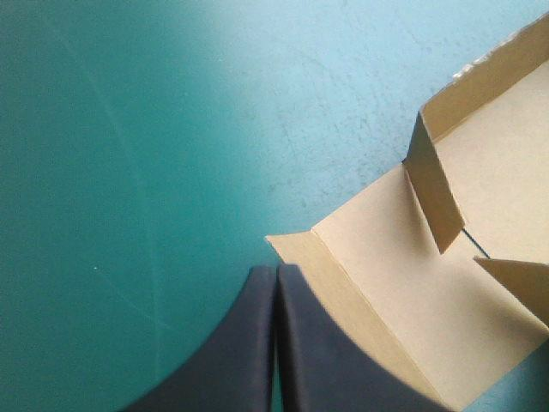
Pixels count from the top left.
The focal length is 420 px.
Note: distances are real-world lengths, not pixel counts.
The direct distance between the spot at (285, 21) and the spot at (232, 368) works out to 0.289 m.
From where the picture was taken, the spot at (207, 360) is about 0.072 m away.
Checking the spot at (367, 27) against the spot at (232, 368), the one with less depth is the spot at (232, 368).
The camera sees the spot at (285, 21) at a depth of 0.315 m.
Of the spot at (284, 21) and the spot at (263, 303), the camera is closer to the spot at (263, 303).
